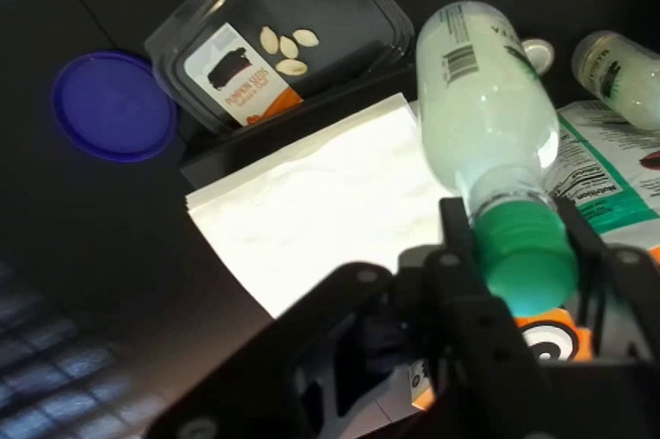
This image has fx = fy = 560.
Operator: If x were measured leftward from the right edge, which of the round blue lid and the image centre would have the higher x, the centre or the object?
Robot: the object
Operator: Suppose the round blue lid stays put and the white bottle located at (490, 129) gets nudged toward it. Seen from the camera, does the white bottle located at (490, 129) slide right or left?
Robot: left
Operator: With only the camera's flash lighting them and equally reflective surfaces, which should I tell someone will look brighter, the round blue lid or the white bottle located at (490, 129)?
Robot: the white bottle
